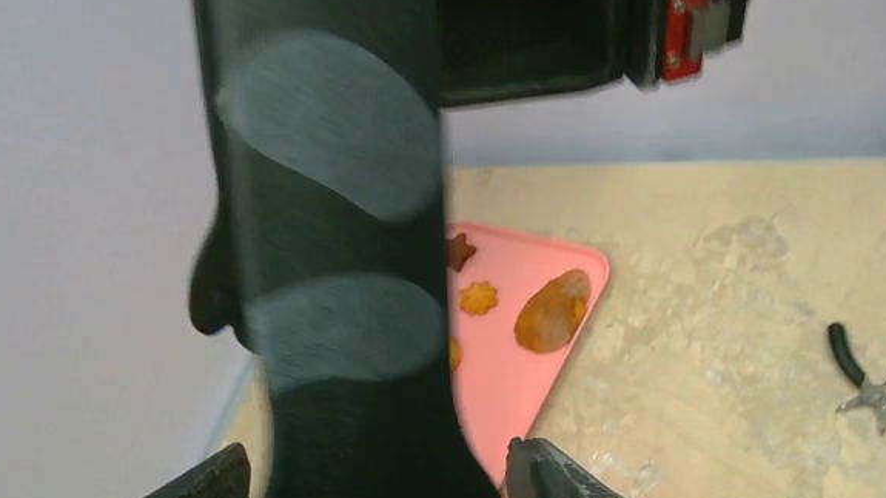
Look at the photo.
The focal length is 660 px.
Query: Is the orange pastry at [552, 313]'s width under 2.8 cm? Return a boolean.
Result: False
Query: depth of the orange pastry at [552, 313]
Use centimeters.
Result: 64
